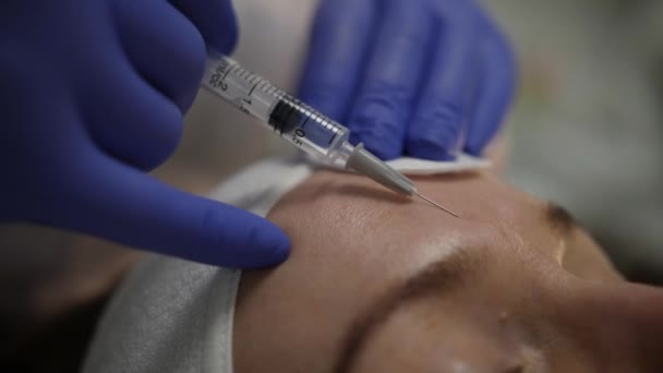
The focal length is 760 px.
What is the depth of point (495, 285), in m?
0.181
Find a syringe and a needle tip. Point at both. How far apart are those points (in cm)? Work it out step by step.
Syringe: pixel (299, 122), depth ≈ 20.8 cm
Needle tip: pixel (436, 205), depth ≈ 19.3 cm
Offset across the image ≈ 4.2 cm
Depth offset = 20.8 - 19.3 = 1.5 cm
Straight-line distance = sqrt(offset across the image^2 + depth offset^2) = sqrt(4.2^2 + 1.5^2) = 4.5 cm
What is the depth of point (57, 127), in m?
0.167
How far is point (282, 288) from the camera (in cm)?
18.5
